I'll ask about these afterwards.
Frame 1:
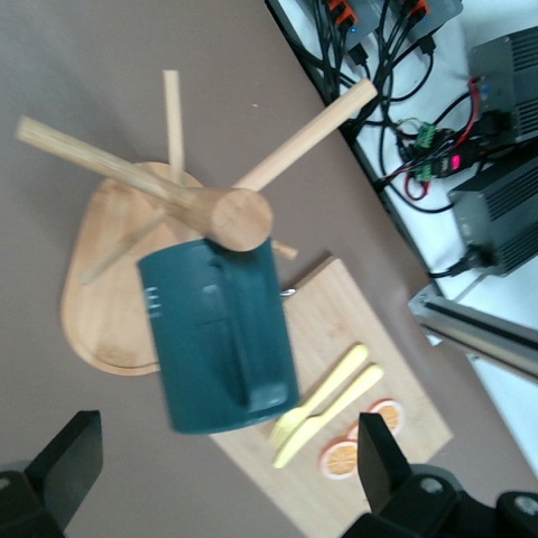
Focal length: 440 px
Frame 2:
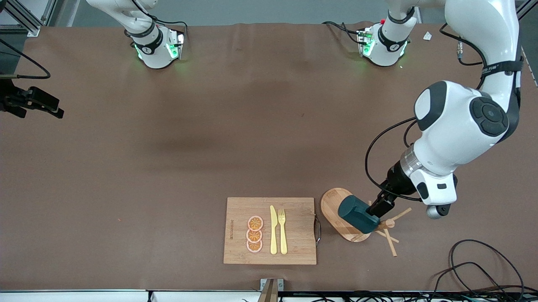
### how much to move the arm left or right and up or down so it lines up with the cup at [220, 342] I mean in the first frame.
Left: 0.7 cm / up: 2.6 cm.

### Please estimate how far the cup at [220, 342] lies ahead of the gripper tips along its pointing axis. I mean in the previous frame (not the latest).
4.6 cm.

